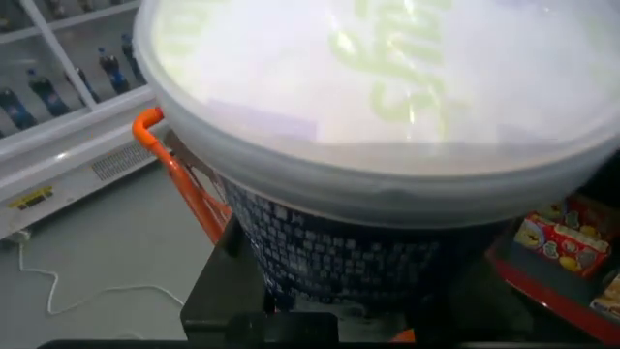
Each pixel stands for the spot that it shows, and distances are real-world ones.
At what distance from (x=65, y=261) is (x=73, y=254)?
0.037m

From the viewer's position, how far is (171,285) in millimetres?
1271

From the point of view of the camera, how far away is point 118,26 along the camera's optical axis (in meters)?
1.409

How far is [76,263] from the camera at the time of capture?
136.3cm

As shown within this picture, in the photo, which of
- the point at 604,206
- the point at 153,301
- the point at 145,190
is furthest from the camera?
the point at 145,190

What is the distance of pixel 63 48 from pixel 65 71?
0.287 feet

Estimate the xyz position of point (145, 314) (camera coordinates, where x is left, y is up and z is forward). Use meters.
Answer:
(0.614, -0.526, 1.197)

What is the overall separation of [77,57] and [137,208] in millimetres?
700

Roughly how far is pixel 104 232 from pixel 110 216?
8.4 centimetres

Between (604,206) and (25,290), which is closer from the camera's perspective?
(604,206)

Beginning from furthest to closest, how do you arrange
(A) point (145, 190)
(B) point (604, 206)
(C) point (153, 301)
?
(A) point (145, 190), (C) point (153, 301), (B) point (604, 206)

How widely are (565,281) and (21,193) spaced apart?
1.864 meters

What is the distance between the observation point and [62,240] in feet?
4.739

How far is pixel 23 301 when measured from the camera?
125.9cm

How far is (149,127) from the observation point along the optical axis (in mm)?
583

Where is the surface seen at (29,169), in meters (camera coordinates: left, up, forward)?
(1.144, 0.021, 1.308)

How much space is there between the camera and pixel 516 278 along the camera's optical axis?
2.292 feet

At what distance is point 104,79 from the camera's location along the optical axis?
1.448 m

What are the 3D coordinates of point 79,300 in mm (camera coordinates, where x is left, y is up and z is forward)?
(899, -493, 1249)

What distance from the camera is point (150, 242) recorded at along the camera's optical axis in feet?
4.633

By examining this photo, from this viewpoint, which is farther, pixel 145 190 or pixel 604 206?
pixel 145 190

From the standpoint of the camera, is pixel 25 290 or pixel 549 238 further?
pixel 25 290

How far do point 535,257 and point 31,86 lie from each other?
1.815 metres
